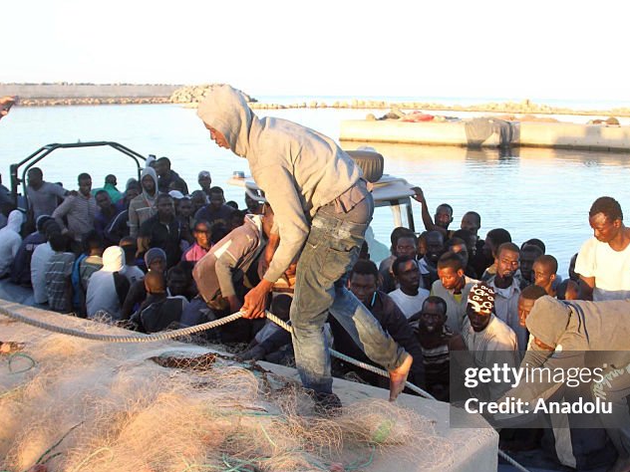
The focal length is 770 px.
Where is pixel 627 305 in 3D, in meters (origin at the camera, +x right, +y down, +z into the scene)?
(1.91, 0.42, 4.58)

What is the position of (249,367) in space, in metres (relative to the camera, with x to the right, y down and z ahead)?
(-0.38, 0.76, 4.42)

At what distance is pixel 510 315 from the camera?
19.2ft

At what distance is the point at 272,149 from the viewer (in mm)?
3601

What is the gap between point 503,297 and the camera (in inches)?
234

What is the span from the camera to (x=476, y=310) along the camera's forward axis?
5.21 meters

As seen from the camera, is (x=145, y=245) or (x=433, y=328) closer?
(x=433, y=328)

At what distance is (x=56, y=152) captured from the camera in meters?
33.4

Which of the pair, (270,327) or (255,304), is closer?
(255,304)

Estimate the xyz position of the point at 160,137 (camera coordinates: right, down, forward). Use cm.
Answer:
(-902, -574, 4586)

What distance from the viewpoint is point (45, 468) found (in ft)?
10.8

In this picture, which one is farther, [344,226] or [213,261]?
[213,261]

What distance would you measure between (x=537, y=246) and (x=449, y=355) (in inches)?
95.5

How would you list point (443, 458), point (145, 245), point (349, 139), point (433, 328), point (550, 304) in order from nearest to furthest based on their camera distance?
point (443, 458)
point (550, 304)
point (433, 328)
point (145, 245)
point (349, 139)

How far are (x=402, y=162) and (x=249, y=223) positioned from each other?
2708cm

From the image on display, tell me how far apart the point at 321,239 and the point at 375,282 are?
1.88 m

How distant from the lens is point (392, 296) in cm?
616

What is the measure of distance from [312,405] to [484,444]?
90 cm

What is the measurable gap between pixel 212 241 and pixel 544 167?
25.1 m

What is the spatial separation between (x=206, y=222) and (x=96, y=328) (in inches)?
93.5

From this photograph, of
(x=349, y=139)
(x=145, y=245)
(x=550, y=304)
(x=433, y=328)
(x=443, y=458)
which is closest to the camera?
(x=443, y=458)

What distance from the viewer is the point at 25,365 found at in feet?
15.1

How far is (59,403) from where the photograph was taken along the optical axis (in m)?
3.82
